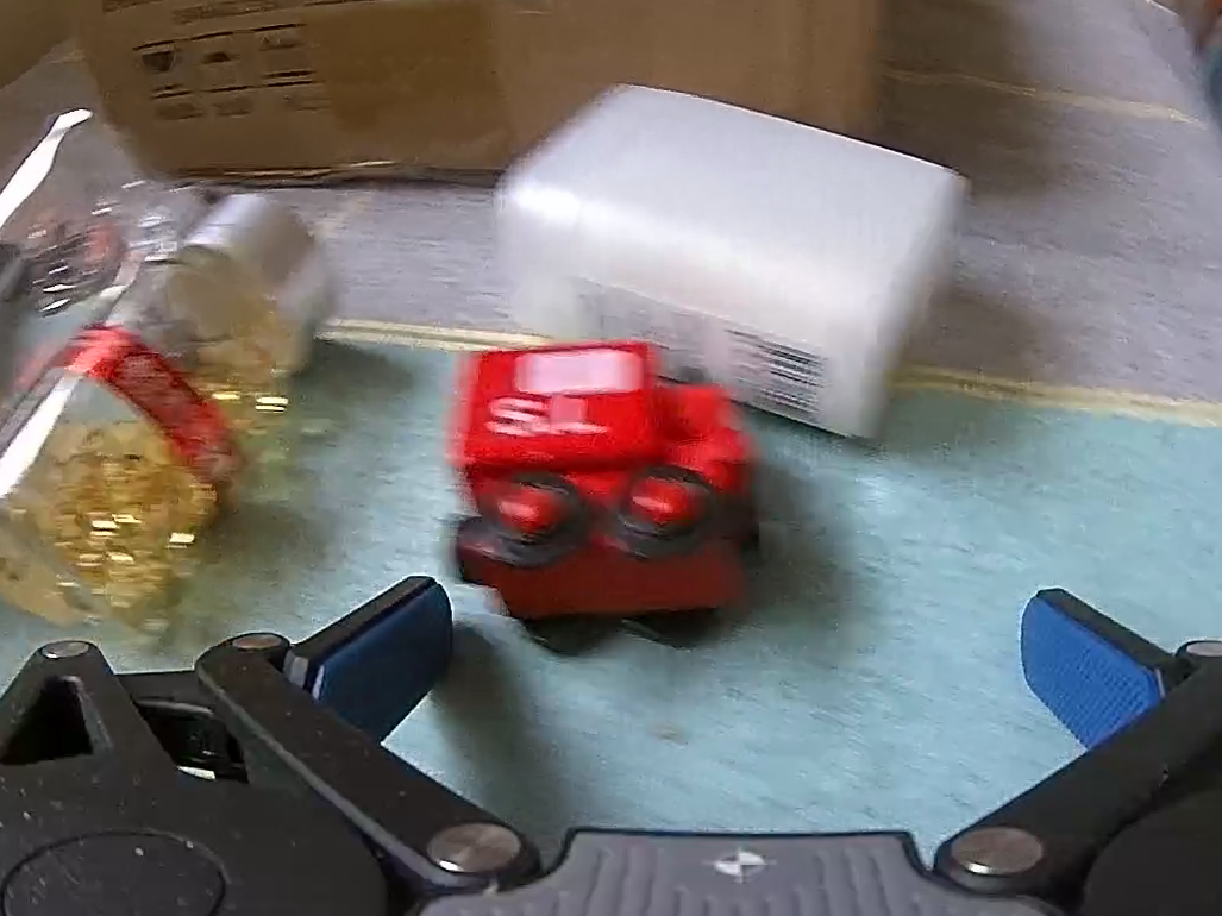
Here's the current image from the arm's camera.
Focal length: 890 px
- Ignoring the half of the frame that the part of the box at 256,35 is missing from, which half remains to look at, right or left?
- left
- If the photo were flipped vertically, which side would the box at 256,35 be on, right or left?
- left
